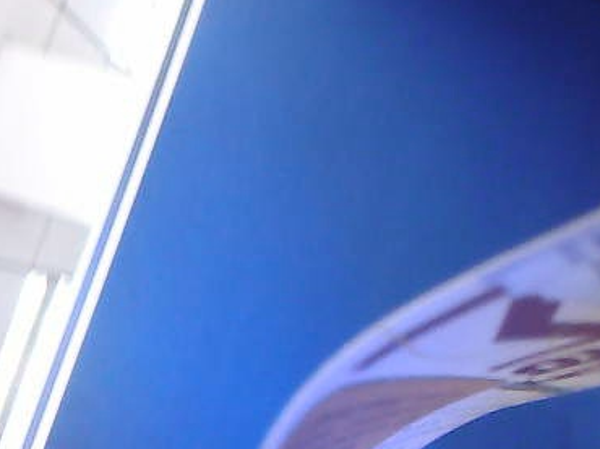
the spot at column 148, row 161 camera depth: 23 inches.
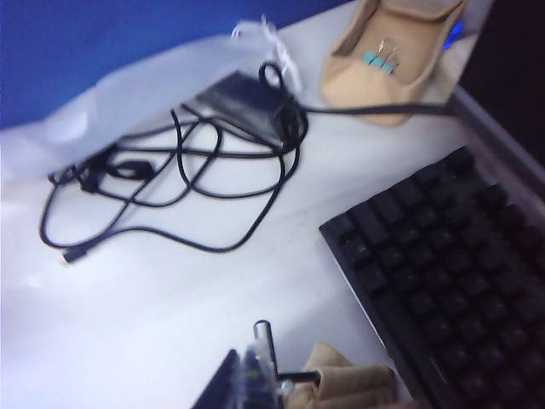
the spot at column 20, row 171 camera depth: 15 inches.
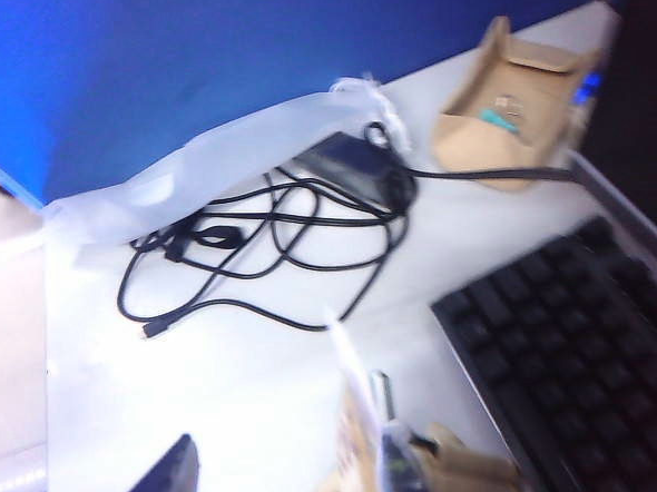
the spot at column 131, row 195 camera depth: 19 inches.
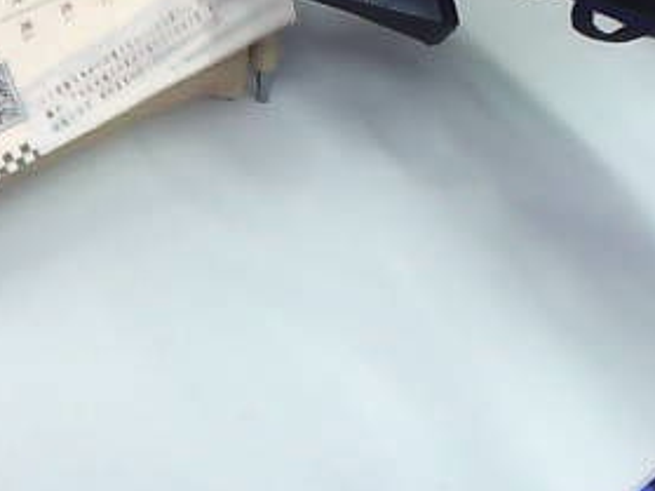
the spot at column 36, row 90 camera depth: 13 inches.
